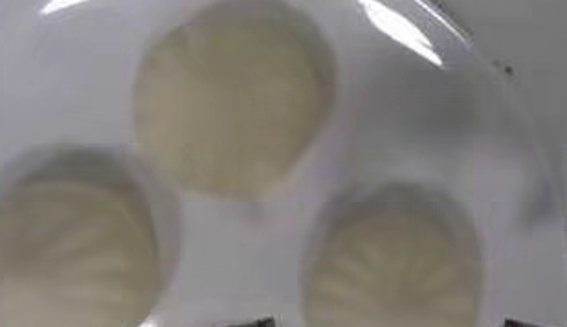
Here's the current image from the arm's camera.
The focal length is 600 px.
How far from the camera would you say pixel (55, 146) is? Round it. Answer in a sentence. The distance from the camera to pixel (55, 146) is 27 cm.
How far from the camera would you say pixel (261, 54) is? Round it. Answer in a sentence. The distance from the camera to pixel (261, 54) is 27 cm.
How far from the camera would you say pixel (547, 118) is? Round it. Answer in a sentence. The distance from the camera to pixel (547, 118) is 28 cm.
